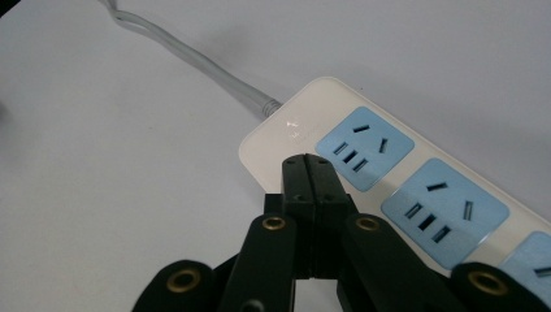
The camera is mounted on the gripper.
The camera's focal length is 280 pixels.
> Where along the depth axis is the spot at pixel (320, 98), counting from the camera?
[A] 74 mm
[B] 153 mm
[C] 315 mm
[B] 153 mm
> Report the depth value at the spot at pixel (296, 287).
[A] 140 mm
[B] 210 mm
[A] 140 mm
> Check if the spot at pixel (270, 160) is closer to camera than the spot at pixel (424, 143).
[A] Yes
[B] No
[B] No
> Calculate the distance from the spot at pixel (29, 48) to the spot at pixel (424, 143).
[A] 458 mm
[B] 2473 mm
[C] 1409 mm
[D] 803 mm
[A] 458 mm
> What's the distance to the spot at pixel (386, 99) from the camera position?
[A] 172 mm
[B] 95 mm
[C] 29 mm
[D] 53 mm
[A] 172 mm
